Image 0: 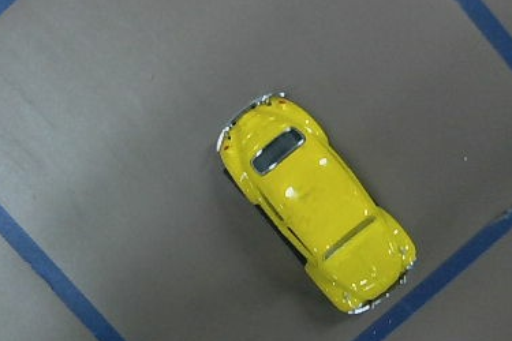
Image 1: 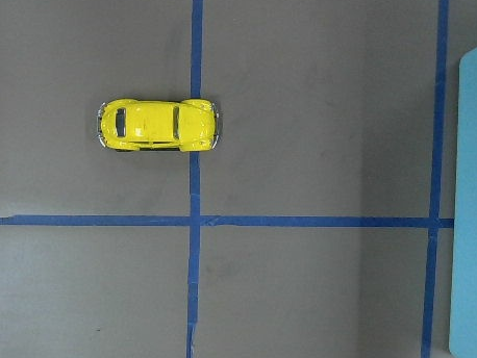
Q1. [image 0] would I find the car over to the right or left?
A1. right

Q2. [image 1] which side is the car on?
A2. left

